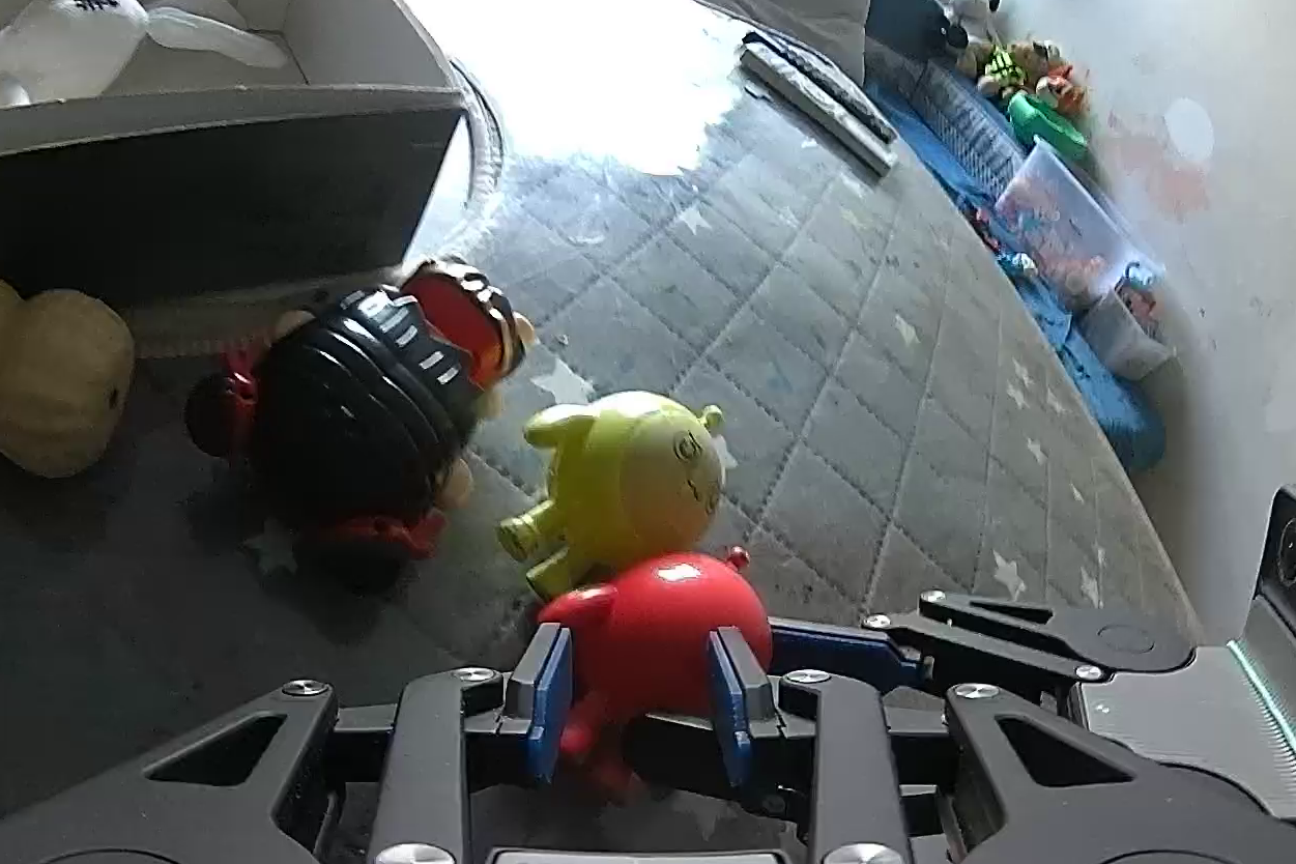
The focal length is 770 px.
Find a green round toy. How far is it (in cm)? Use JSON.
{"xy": [634, 491], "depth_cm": 19.6}
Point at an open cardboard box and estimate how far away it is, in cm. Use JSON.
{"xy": [219, 154], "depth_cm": 16.8}
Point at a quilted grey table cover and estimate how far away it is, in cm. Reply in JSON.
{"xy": [841, 373], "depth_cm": 36.0}
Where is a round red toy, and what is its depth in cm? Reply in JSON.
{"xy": [670, 626], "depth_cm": 17.3}
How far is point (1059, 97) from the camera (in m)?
1.87
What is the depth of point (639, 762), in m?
0.17
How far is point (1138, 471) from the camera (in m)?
1.69
